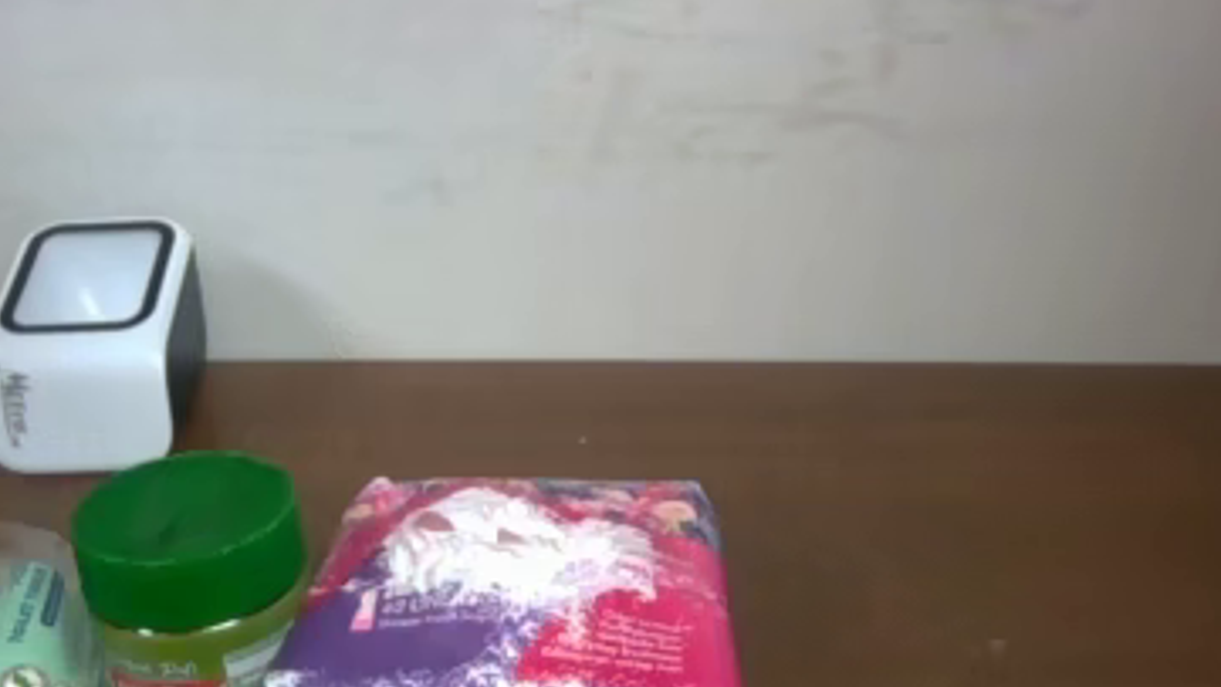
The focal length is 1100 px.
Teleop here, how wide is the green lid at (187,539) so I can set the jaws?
Best guess: 61 mm.
